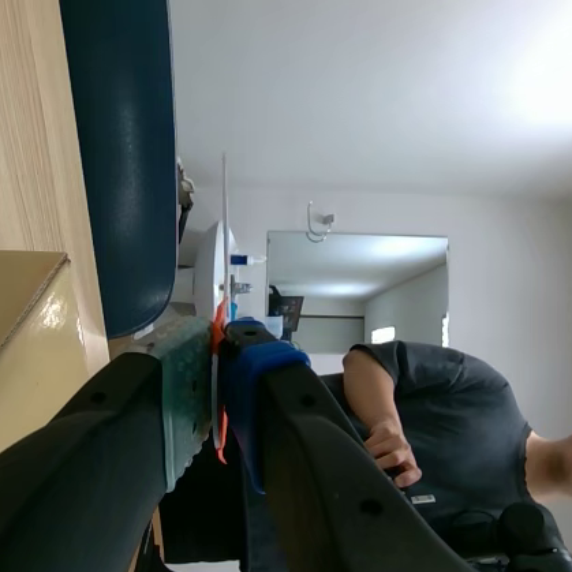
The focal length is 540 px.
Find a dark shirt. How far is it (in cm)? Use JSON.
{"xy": [467, 429], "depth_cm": 104.1}
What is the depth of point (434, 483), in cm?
104.3
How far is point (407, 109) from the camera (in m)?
1.888
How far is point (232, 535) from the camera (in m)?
1.078
